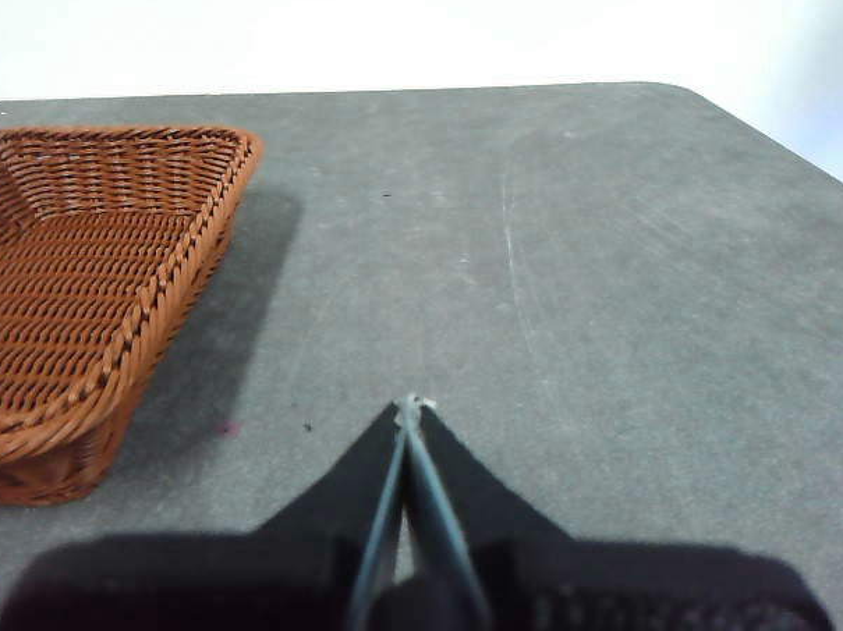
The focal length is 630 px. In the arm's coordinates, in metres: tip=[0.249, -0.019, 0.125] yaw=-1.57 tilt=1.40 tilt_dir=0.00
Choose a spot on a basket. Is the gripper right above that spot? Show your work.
Basket: pixel (89, 290)
Going straight down, the gripper lands: below the image
Gap right in the image ≈ -0.181 m
Gap up in the image ≈ 0.207 m
Image right, in the arm's axes = (cos(yaw), sin(yaw)) = (cos(-1.57), sin(-1.57)) = (0.001, -1.000)
Image up, in the arm's axes = (-sin(yaw), cos(yaw)) = (1.000, 0.001)
Move = gap right * image right + gap up * image up = -0.181 * (0.001, -1.000) + 0.207 * (1.000, 0.001) = (0.207, 0.181) m
New position = tip + move = (0.249, -0.019) + (0.207, 0.181) = (0.456, 0.162) m
Distance to move = sqrt(0.207^2 + 0.181^2) = 0.275 m
Lined up (within 0.02 m)? 0.275 >= 0.02, so no
